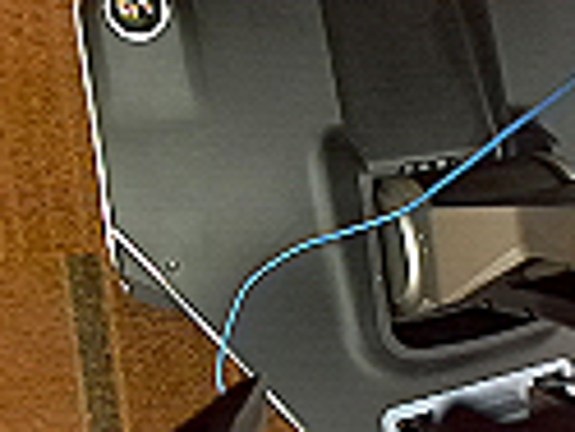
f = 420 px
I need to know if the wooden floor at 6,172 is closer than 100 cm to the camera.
Yes
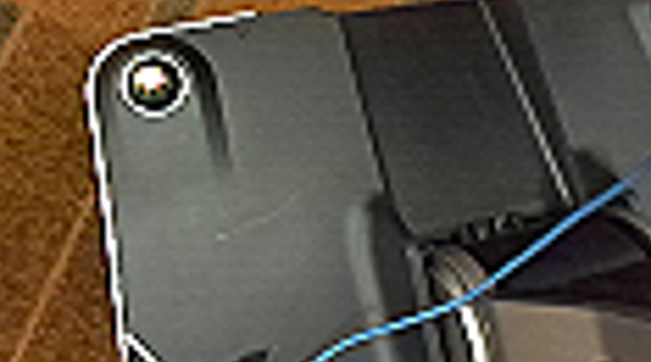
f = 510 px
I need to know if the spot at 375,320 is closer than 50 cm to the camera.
Yes
